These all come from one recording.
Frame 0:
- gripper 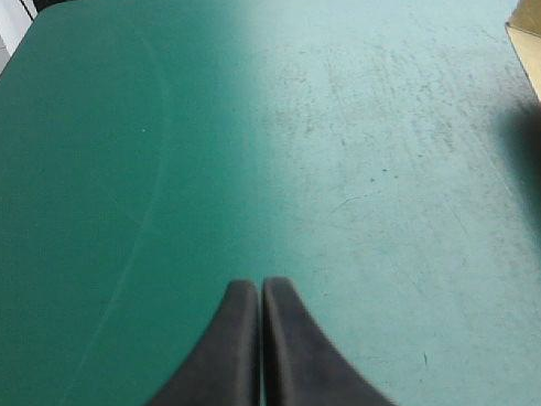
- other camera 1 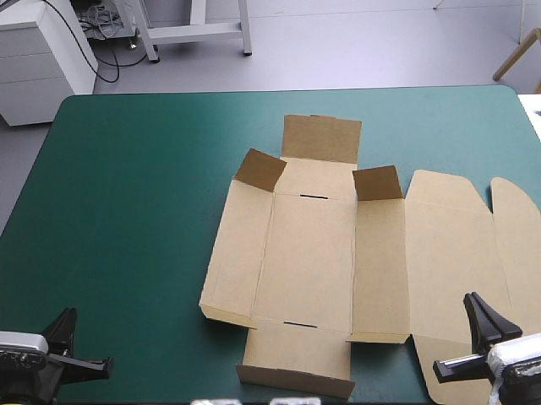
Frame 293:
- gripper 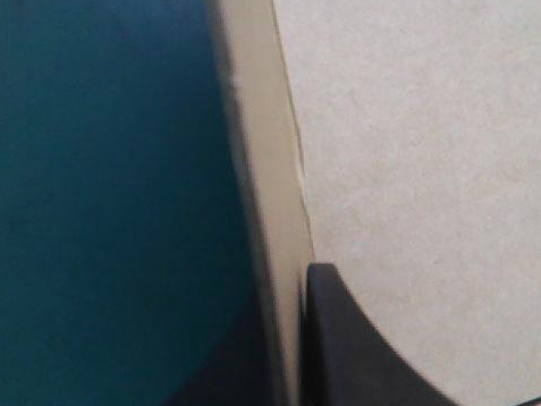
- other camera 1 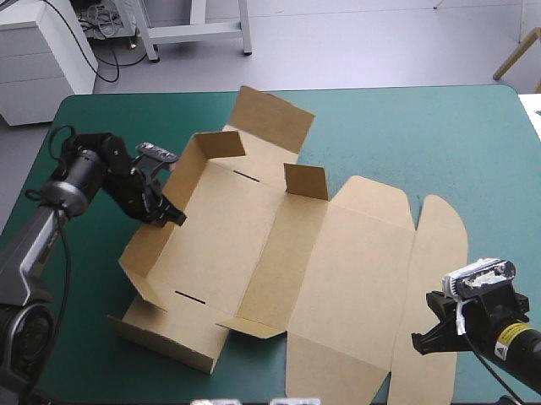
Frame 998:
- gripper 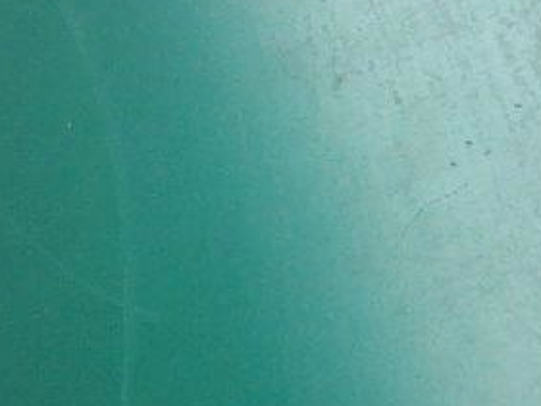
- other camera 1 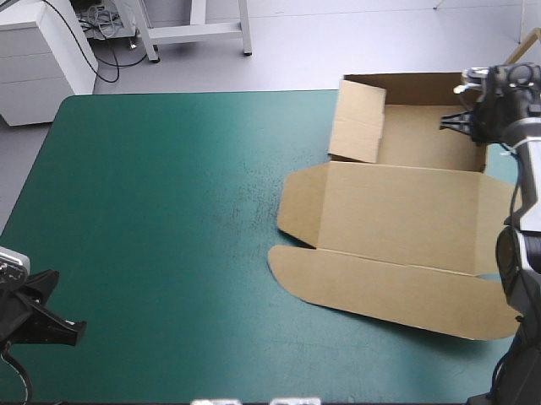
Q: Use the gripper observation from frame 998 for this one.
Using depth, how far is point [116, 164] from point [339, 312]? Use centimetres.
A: 15.1
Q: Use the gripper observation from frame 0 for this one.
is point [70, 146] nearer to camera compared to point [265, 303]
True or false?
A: False
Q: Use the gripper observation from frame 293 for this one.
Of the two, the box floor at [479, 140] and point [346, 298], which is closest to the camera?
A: point [346, 298]
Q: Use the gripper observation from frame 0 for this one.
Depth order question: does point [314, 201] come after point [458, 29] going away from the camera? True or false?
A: False
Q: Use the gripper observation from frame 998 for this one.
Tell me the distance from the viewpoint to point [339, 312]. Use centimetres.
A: 42.0
